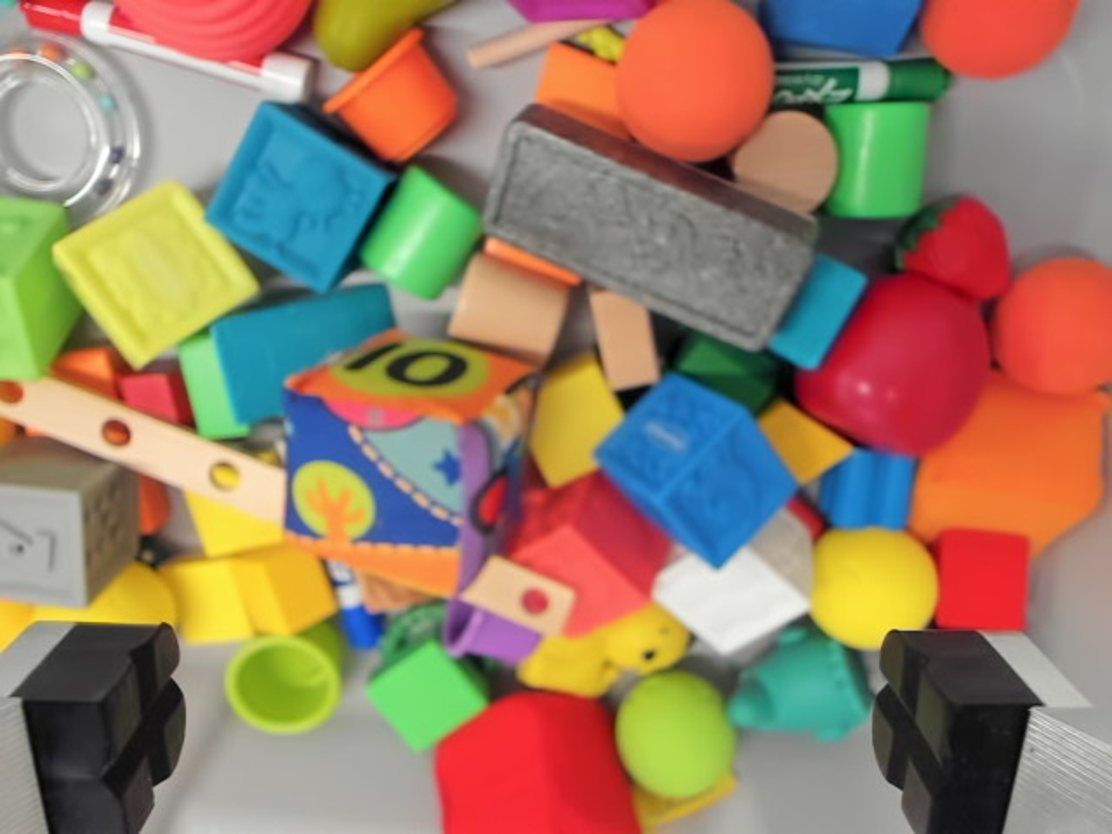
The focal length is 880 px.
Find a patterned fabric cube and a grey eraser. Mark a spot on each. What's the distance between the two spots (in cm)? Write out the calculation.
Patterned fabric cube: at (409, 456), depth ≈ 32.4 cm
Grey eraser: at (652, 221), depth ≈ 34.1 cm
Offset in the image plane ≈ 12.8 cm
Depth offset = 34.1 - 32.4 = 1.7 cm
Straight-line distance = √(offset in the image plane² + depth offset²) = √(12.8² + 1.7²) = 12.9 cm
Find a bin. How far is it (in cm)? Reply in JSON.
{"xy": [1079, 157], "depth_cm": 40.7}
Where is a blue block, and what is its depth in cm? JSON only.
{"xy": [695, 466], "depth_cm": 35.4}
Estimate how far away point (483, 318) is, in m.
0.38
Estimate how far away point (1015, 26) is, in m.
0.36
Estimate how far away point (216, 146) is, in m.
0.40
